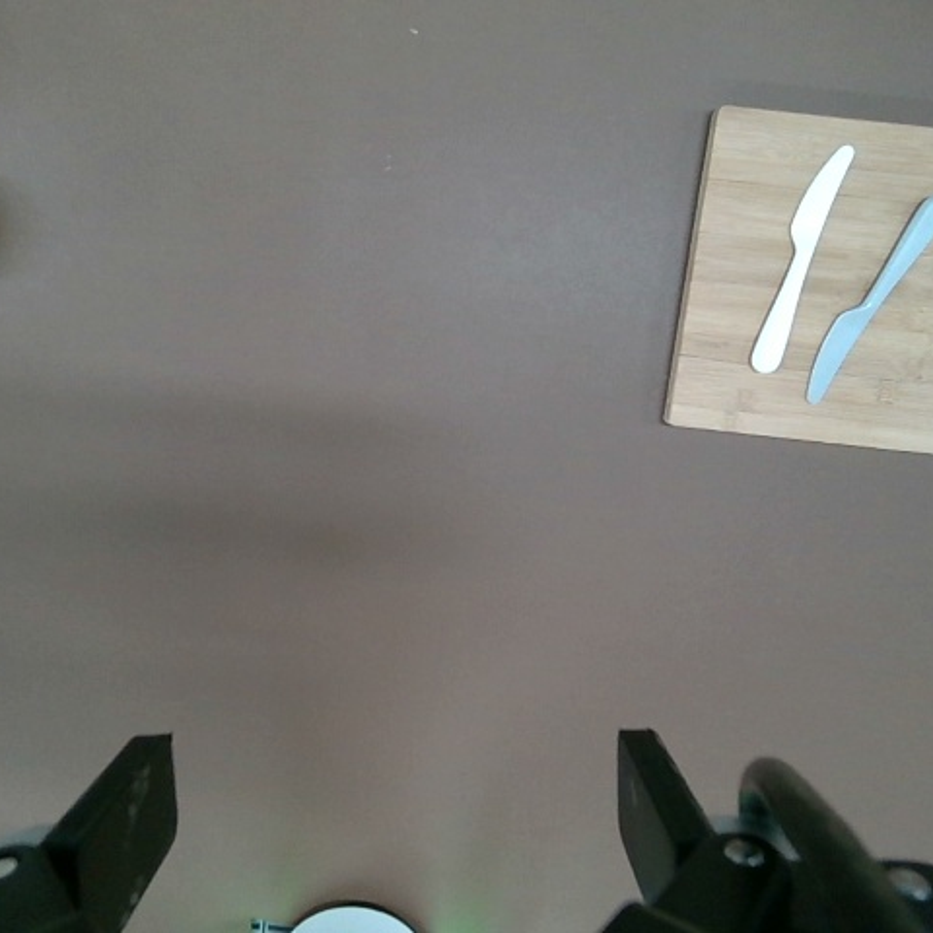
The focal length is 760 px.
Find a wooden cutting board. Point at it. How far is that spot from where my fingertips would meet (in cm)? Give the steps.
Where the fingertips would meet: pixel (396, 743), depth ≈ 16.4 cm
Wooden cutting board: pixel (914, 387), depth ≈ 58.9 cm
Forward = object depth − fingertip depth = 58.9 − 16.4 = 42.5 cm
Right of the fingertips ≈ 38.1 cm
Down from the fingertips ≈ -12.4 cm
Total distance = √(forward² + right² + down²) = √(42.5² + 38.1² + (-12.4)²) = 58.4 cm
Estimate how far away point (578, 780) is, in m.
0.671
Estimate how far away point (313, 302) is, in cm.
59.3
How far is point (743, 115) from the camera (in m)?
0.553
